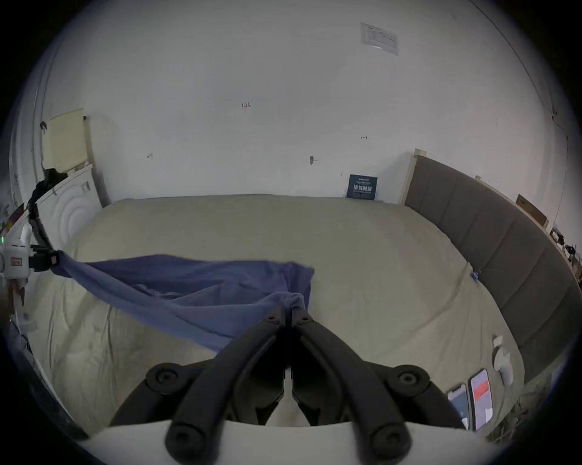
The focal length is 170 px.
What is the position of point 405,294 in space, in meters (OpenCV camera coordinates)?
(0.290, 0.156, 0.359)

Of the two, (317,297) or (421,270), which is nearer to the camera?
(317,297)

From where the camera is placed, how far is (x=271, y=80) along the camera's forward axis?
0.607m

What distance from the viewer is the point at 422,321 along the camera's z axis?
0.289 meters

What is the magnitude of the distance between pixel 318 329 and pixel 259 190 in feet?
3.017

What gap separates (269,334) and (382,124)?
1.031 metres

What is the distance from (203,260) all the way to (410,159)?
3.751 feet

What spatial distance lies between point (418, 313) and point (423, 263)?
205mm

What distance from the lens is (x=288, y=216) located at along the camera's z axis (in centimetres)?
68.8

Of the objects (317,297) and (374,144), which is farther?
(374,144)

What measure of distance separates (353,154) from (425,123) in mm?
540

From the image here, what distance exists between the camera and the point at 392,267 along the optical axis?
441 millimetres

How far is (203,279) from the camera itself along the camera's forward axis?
0.361m

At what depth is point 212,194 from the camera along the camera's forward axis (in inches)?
36.57

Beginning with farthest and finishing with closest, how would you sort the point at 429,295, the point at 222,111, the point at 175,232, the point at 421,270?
the point at 222,111 > the point at 175,232 > the point at 421,270 > the point at 429,295

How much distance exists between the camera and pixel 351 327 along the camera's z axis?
0.992ft

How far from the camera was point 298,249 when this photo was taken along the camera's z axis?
1.674 ft

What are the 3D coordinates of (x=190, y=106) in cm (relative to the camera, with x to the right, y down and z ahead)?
(-52.7, -66.2, 63.8)

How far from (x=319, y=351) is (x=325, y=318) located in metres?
0.295

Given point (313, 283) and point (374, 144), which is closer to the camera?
point (313, 283)

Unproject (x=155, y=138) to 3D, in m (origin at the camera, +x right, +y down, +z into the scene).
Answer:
(-0.795, -0.555, 0.704)

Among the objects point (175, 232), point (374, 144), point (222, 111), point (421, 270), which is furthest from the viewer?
point (374, 144)

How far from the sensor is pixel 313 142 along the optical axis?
79.2 centimetres
